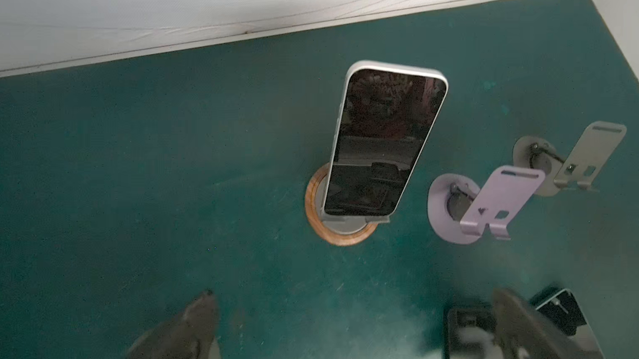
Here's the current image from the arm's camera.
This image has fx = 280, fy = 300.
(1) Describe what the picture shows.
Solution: A phone with a dark screen rests on a round-based stand on a green surface, with empty lilac and beige stands to its right and some dark objects near the bottom edge.
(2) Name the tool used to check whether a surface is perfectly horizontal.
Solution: A spirit level.
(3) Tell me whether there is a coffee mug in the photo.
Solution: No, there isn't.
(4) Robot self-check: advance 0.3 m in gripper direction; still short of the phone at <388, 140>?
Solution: No.
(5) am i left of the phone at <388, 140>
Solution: Yes.
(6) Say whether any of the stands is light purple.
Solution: Yes, one is.
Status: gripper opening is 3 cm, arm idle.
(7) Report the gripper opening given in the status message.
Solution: The gripper opening is 3 cm.
